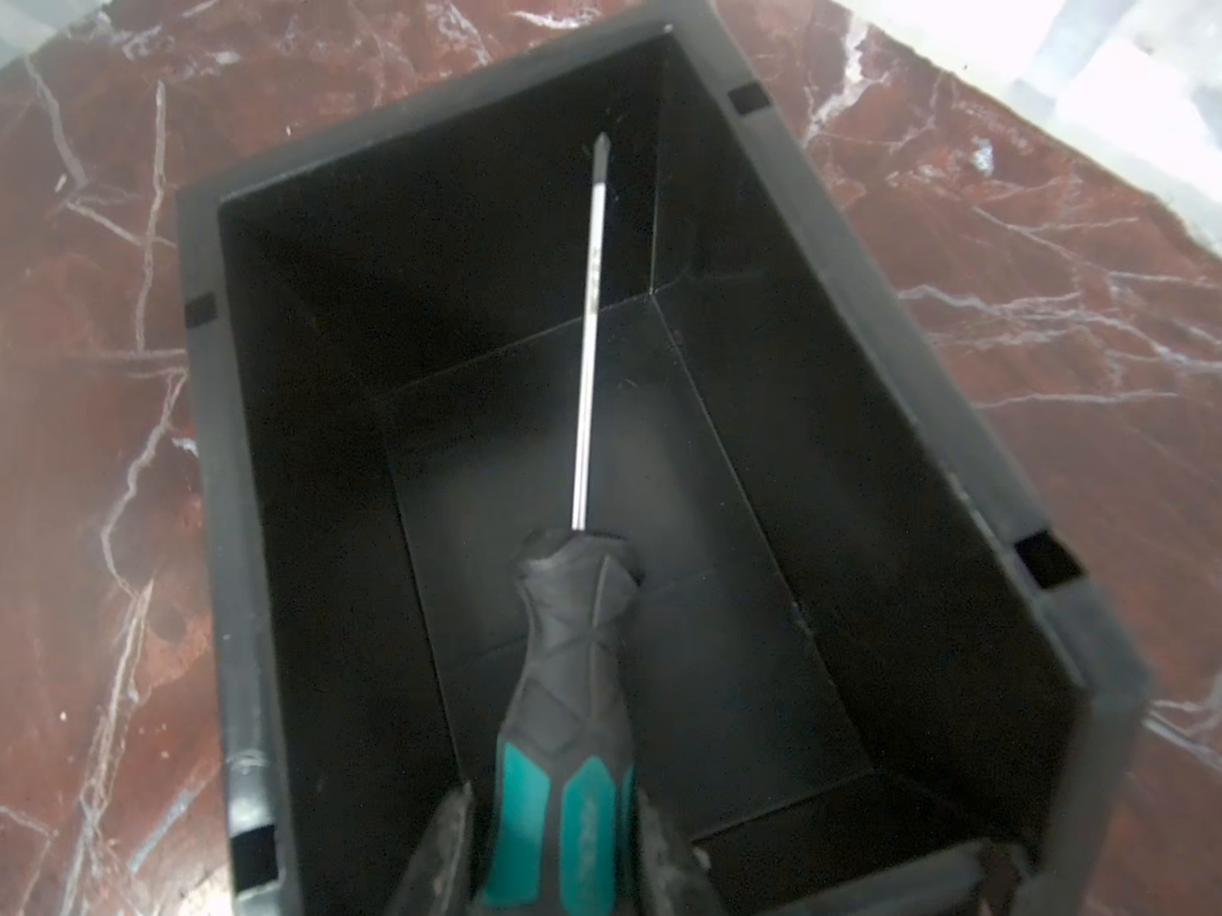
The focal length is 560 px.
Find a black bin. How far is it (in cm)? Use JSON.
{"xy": [883, 671], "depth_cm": 11.5}
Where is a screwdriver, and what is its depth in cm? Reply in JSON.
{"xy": [553, 912], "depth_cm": 7.1}
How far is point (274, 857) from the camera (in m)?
0.08
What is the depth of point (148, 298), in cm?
21.7
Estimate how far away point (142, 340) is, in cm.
21.1
